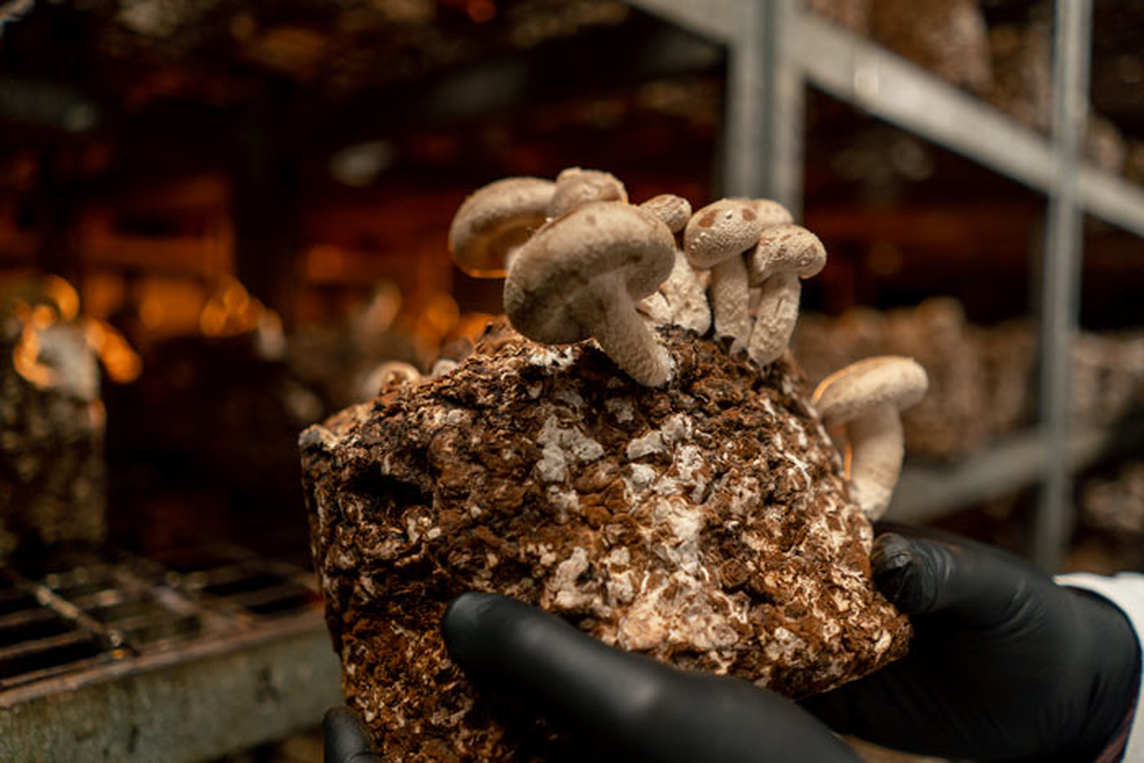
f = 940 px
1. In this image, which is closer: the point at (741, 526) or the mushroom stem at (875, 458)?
point at (741, 526)
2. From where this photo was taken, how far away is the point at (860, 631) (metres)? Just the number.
0.249
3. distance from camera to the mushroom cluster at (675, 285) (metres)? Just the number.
0.270
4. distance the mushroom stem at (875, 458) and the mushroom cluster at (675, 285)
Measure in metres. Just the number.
0.087
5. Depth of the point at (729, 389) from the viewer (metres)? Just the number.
0.262
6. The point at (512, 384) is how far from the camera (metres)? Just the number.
0.248
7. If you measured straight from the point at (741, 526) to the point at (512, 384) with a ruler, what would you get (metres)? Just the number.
0.071
